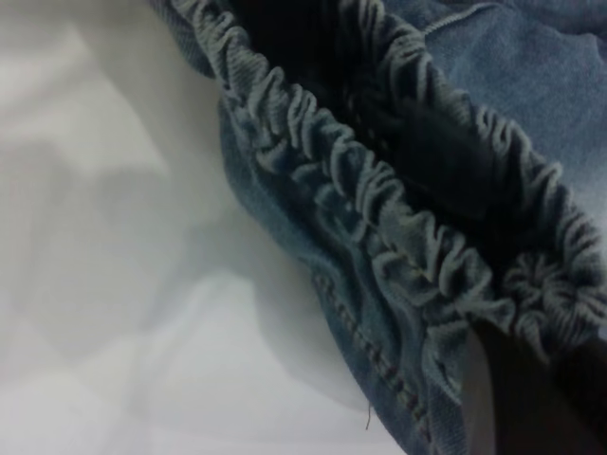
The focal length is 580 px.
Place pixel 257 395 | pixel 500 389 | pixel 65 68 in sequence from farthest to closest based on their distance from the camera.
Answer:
pixel 257 395 > pixel 65 68 > pixel 500 389

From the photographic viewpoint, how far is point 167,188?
197 millimetres

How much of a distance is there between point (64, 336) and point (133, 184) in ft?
0.177

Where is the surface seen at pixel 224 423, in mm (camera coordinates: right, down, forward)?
(-34, 76, 236)

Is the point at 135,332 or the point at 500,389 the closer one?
the point at 500,389

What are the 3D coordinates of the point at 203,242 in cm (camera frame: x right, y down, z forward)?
(-3.8, 0.3, 21.0)

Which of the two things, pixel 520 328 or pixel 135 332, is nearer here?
pixel 520 328

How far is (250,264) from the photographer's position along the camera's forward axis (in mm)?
223

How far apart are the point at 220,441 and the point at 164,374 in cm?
4.3

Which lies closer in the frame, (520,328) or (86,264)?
(520,328)

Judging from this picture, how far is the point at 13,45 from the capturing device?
0.530 ft

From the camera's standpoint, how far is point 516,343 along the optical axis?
11.5cm

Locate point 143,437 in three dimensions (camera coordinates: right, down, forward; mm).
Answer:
(-61, 75, 216)

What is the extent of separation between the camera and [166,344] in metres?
0.211

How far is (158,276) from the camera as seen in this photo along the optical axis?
0.667 ft

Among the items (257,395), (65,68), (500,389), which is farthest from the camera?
(257,395)

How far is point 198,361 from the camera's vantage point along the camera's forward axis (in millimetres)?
221

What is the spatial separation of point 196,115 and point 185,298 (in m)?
0.066

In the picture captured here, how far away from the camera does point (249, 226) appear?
0.712ft

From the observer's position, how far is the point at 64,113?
17.4 centimetres

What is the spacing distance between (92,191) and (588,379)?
0.148 meters

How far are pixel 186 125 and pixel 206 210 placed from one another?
3.1 cm
